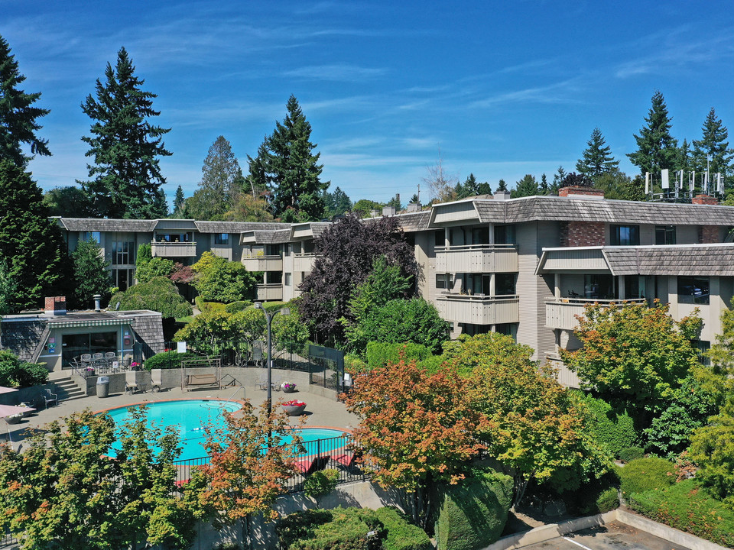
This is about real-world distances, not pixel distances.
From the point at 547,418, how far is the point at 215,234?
48551 millimetres

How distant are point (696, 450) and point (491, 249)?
1523cm

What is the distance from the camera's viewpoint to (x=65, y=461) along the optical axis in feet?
54.9

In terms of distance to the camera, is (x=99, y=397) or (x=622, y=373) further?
(x=99, y=397)

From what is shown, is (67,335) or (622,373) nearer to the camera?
(622,373)

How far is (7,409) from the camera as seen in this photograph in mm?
24063

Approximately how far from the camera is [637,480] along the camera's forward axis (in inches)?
940

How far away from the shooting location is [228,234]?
211ft

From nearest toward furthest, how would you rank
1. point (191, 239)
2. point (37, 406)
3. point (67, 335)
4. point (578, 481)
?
point (578, 481), point (37, 406), point (67, 335), point (191, 239)

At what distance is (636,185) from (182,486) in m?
70.8

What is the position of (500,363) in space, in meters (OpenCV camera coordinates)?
(5.76, 3.81, 26.74)

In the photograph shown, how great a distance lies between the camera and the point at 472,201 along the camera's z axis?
112ft

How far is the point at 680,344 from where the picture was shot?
25.4m

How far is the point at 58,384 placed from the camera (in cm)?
3622

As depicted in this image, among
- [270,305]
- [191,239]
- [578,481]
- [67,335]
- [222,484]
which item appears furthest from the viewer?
[191,239]

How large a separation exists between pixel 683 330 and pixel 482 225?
13009 millimetres

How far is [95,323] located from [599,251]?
98.4ft

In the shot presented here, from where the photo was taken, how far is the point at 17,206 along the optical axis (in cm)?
4915

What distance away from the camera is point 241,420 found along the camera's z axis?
19411mm

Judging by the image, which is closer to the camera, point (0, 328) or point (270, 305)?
point (0, 328)

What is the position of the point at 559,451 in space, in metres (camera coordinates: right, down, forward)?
(6.75, 6.19, 21.69)

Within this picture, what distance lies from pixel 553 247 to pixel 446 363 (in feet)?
40.5

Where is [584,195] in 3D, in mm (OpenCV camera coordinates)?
(12751, -4637, 36143)
